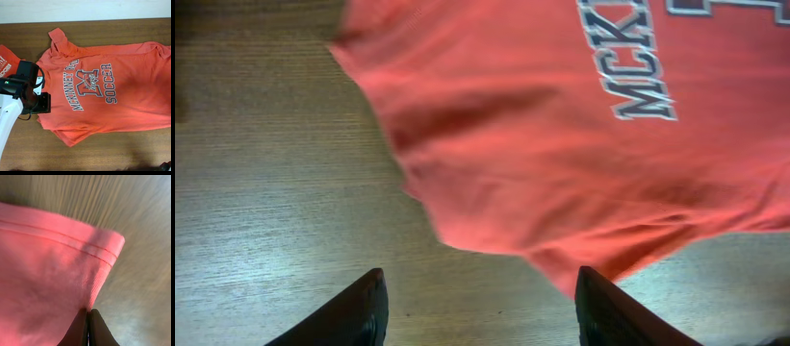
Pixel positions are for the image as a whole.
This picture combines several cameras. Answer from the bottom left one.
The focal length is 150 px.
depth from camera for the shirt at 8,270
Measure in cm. 12.9 cm
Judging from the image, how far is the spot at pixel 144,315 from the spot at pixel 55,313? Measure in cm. 8.1 cm
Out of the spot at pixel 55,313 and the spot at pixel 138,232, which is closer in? The spot at pixel 138,232
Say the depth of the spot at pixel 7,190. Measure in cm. 11.1 cm
